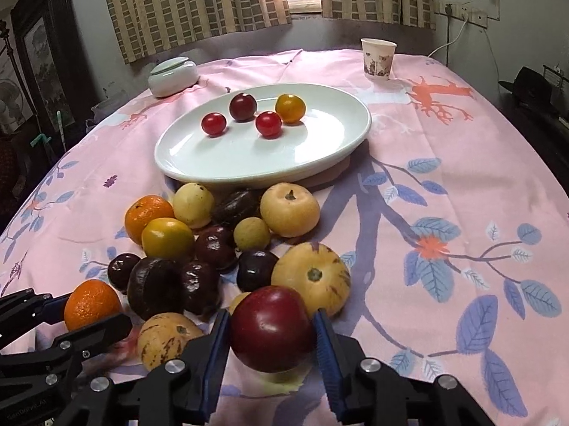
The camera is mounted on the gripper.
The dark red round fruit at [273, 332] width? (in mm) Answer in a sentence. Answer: A gripper closing on the dark red round fruit at [273, 332] needs an opening of about 36 millimeters.
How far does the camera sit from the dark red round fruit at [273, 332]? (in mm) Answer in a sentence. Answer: The dark red round fruit at [273, 332] lies at roughly 103 millimeters from the camera.
